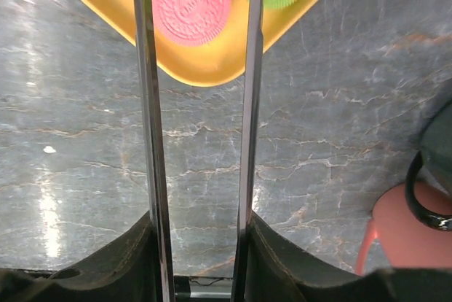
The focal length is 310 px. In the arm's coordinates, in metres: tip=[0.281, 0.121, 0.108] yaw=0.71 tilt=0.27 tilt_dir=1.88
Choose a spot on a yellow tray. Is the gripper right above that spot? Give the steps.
Yellow tray: pixel (207, 65)
Where the gripper would land: (187, 121)
Offset right in the picture ≈ 0.013 m
Offset up in the picture ≈ 0.043 m
Picture right, in the arm's axes = (cos(yaw), sin(yaw)) = (cos(0.71), sin(0.71)) = (0.758, 0.652)
Picture up, in the arm's axes = (-sin(yaw), cos(yaw)) = (-0.652, 0.758)
Move = offset right · picture right + offset up · picture up = 0.013 · (0.758, 0.652) + 0.043 · (-0.652, 0.758) = (-0.018, 0.041) m
Target = tip + move = (0.281, 0.121) + (-0.018, 0.041) = (0.263, 0.162) m
Distance to move = √((-0.018)² + 0.041²) = 0.045 m
Lined up (within 0.02 m)? 0.045 ≥ 0.02, so no
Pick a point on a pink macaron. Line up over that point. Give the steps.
Pink macaron: pixel (190, 20)
Where the gripper would land: (187, 121)
Offset right in the picture ≈ 0.003 m
Offset up in the picture ≈ 0.070 m
Picture right, in the arm's axes = (cos(yaw), sin(yaw)) = (cos(0.71), sin(0.71)) = (0.758, 0.652)
Picture up, in the arm's axes = (-sin(yaw), cos(yaw)) = (-0.652, 0.758)
Move = offset right · picture right + offset up · picture up = 0.003 · (0.758, 0.652) + 0.070 · (-0.652, 0.758) = (-0.043, 0.055) m
Target = tip + move = (0.281, 0.121) + (-0.043, 0.055) = (0.238, 0.176) m
Distance to move = √((-0.043)² + 0.055²) = 0.070 m
Already lined up (within 0.02 m)? 0.070 ≥ 0.02, so no
